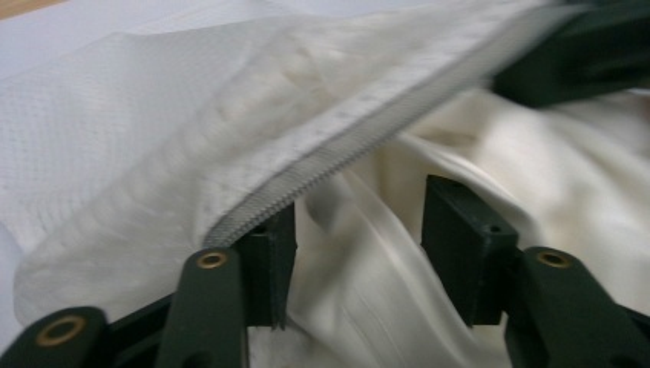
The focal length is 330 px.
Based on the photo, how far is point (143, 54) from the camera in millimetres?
254

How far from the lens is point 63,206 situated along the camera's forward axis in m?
0.177

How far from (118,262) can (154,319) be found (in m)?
0.097

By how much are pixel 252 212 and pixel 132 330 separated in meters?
0.035

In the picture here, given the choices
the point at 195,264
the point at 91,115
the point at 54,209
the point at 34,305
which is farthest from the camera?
the point at 91,115

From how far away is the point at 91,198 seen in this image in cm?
17.8

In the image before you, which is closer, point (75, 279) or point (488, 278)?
point (488, 278)

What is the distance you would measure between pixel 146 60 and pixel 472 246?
0.265m

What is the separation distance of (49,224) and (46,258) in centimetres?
3.0

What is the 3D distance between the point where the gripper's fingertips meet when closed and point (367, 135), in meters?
0.037

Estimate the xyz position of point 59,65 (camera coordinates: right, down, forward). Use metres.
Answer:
(-0.194, -0.087, 0.241)

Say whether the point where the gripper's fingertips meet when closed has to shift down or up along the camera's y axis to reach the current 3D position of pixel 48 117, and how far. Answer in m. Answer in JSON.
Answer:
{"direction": "up", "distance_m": 0.050}

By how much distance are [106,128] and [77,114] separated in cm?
2.5

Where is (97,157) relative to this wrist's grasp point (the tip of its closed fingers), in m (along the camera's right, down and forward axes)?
(-0.145, -0.024, 0.083)

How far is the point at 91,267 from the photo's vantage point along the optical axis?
0.466 ft

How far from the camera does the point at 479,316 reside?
7.3cm

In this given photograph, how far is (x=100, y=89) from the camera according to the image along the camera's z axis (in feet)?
0.750

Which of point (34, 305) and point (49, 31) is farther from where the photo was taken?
point (49, 31)

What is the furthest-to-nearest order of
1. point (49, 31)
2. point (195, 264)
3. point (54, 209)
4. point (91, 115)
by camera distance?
point (49, 31), point (91, 115), point (54, 209), point (195, 264)

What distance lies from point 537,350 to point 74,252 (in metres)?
0.175

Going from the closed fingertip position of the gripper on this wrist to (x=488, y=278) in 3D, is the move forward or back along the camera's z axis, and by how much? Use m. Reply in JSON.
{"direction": "back", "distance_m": 0.042}

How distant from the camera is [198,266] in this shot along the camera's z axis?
0.068 m

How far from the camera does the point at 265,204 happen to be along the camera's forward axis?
0.083m

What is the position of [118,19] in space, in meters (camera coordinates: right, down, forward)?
(-0.174, -0.140, 0.279)

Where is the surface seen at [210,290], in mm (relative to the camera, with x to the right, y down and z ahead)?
(-21, 20, 61)

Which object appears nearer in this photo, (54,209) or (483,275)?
(483,275)

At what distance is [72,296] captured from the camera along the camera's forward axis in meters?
0.135
